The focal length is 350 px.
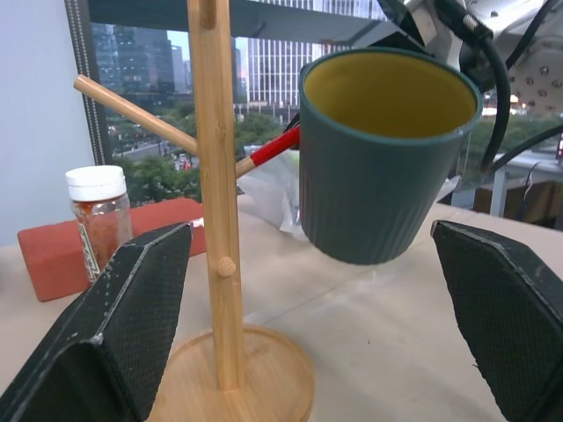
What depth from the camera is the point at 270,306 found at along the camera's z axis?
1.213 ft

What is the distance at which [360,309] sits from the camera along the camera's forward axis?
0.362m

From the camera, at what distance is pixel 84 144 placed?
2.185ft

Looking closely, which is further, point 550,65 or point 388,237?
point 550,65

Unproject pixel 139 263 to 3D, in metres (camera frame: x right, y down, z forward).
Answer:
(-0.028, 0.010, 0.068)

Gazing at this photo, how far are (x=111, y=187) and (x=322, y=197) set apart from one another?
0.238 m

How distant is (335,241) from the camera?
187 mm

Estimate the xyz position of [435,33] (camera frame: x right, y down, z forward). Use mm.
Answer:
(89, -104, 199)

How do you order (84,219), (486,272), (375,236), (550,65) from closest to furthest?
(486,272) → (375,236) → (550,65) → (84,219)

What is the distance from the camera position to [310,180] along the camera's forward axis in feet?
0.572

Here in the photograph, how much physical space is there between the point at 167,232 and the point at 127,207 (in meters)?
0.291

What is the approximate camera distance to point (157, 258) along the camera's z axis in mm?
75

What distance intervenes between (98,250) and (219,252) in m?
0.187

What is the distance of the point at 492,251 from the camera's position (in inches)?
2.87

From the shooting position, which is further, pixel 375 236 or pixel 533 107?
pixel 533 107

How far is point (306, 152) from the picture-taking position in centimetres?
16.6

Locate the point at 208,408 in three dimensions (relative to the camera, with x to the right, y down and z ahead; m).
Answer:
(-0.049, 0.133, 0.232)

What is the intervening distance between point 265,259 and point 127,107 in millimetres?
326

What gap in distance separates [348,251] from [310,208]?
0.103ft

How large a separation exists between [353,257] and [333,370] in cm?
13.8

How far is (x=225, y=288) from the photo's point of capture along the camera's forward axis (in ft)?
0.742

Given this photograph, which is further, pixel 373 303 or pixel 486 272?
pixel 373 303

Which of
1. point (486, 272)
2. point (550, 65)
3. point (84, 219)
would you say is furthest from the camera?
point (84, 219)
